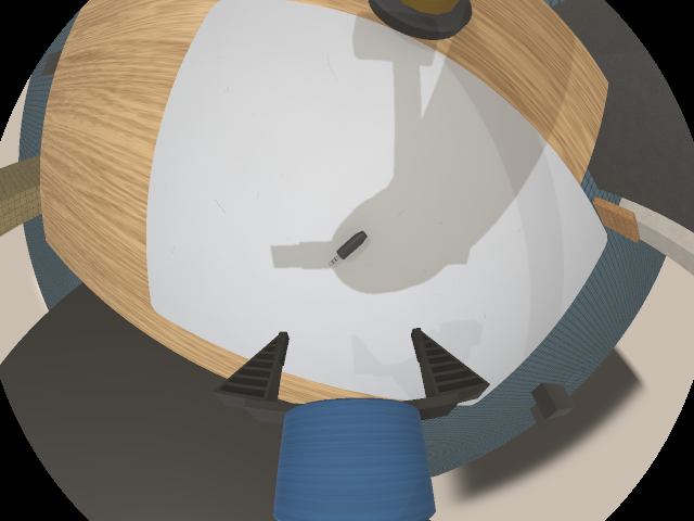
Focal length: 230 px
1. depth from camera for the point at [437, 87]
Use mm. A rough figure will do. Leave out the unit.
140
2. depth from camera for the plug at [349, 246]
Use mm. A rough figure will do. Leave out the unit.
193
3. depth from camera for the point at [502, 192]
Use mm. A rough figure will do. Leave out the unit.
177
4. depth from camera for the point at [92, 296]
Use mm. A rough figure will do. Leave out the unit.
377
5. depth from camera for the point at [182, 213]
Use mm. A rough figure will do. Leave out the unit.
188
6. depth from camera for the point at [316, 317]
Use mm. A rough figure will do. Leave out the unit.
240
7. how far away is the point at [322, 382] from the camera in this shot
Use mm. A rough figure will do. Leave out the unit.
295
